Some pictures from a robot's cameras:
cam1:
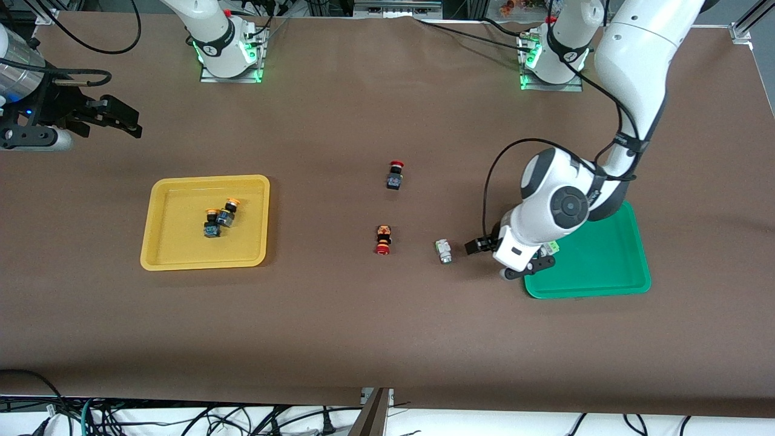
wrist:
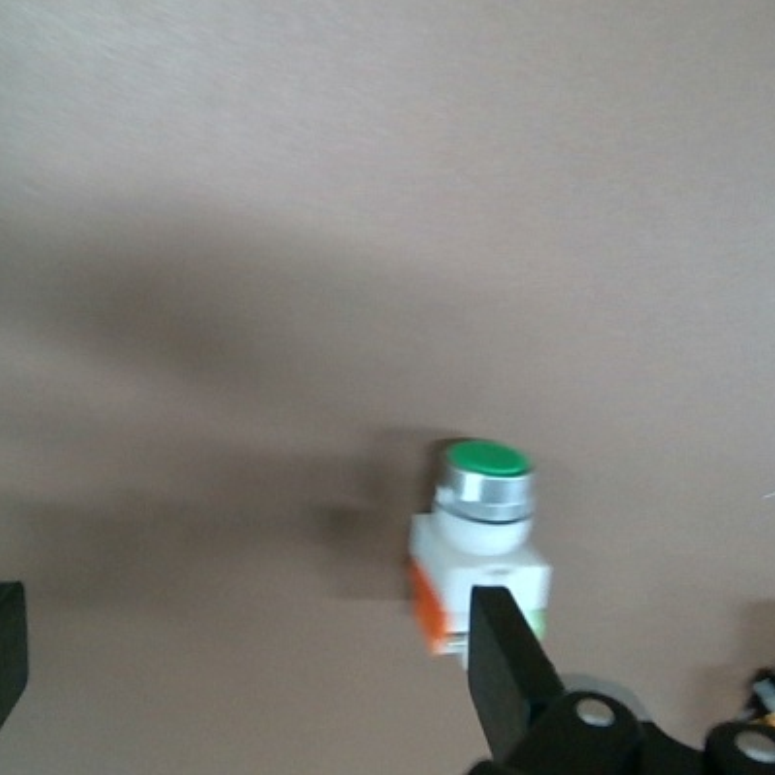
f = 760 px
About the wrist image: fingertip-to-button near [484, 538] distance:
9.1 cm
